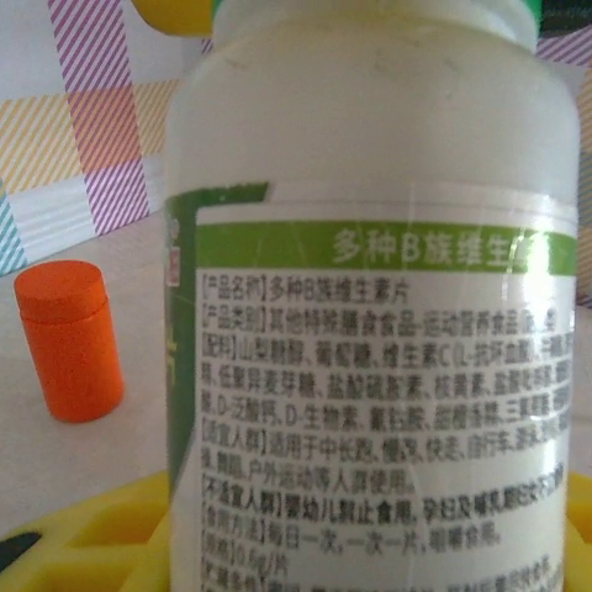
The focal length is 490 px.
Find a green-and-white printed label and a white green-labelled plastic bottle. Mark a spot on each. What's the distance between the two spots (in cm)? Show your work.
Green-and-white printed label: pixel (370, 339), depth ≈ 4.5 cm
White green-labelled plastic bottle: pixel (373, 154), depth ≈ 4.5 cm
Offset in the image plane ≈ 1.7 cm
Depth offset = 4.5 - 4.5 = 0.0 cm
Straight-line distance = sqrt(offset in the image plane^2 + depth offset^2) = sqrt(1.7^2 + 0.0^2) = 1.7 cm
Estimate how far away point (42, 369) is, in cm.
32.7
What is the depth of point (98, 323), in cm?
32.8
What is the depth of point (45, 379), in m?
0.33
